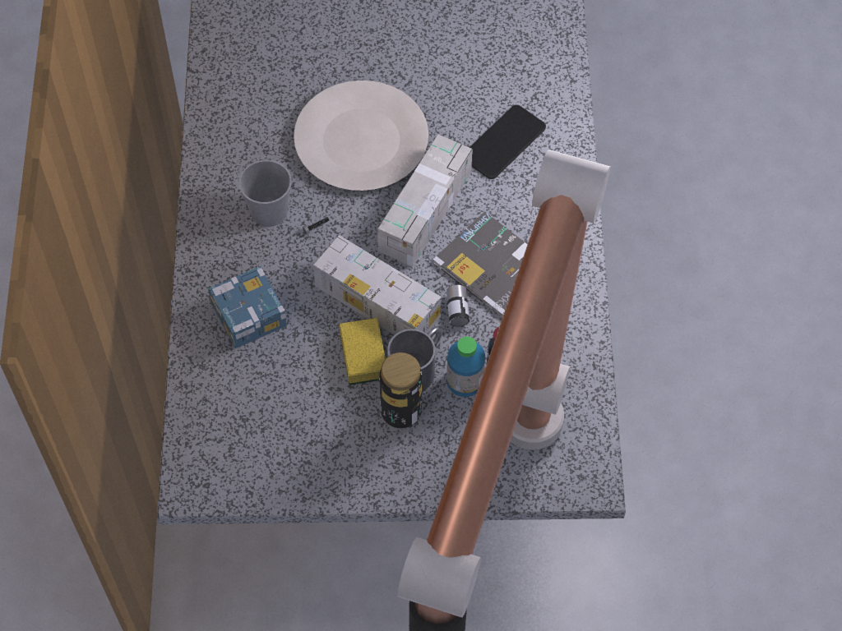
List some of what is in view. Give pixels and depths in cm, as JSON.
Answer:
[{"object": "box", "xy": [424, 200], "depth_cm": 279.6}, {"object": "phone", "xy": [505, 140], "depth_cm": 293.5}]

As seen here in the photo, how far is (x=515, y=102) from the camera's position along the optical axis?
2987mm

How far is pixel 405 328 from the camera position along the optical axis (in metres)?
2.70

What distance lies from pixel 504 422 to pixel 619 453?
0.62m

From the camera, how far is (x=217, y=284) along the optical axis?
2.74 m

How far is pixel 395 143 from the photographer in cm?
293.7

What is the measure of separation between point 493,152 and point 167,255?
900 millimetres

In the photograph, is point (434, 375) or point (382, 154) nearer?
point (434, 375)

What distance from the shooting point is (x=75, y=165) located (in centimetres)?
252.7

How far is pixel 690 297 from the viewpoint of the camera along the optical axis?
11.738ft

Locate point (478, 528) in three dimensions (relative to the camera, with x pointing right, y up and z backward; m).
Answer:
(0.071, -0.263, -2.062)

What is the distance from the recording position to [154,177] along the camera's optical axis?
3340 millimetres

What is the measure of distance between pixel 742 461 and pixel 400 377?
1.10m

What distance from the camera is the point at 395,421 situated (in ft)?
8.68

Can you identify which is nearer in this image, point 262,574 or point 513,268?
point 513,268

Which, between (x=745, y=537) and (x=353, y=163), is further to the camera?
(x=745, y=537)

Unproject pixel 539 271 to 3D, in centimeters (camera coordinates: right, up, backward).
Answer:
(15.0, 5.5, -211.4)

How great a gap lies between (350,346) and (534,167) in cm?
48.8
